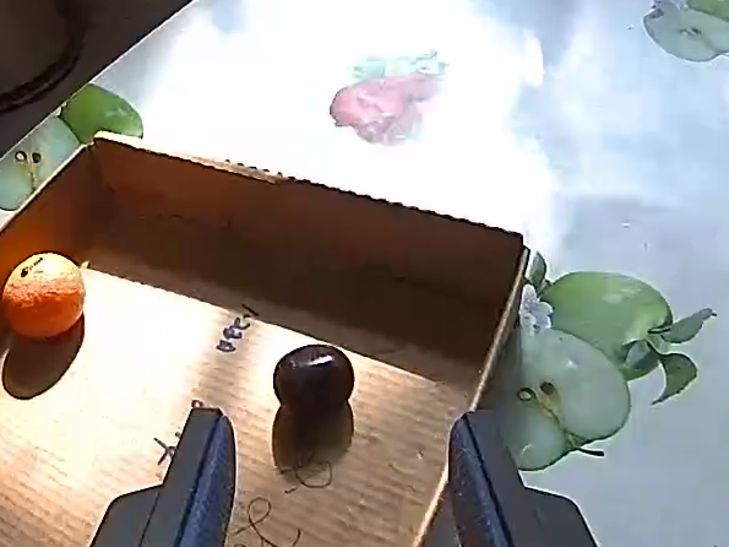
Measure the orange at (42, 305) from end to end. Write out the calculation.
Real span ≈ 3.5 cm
Endpoints: (42, 253), (42, 339)
Span in the image = 339 − 253 = 86 px
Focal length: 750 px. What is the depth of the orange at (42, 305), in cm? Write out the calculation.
Distance = focal length × real span / span in the image = 750 × 3.5 / 86 = 30.5 cm
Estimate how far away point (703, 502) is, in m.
0.210
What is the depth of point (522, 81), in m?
0.375
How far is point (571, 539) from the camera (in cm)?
8.7
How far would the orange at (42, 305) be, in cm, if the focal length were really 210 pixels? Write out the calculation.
Distance = focal length × real span / span in the image = 210 × 3.5 / 86 = 8.5 cm
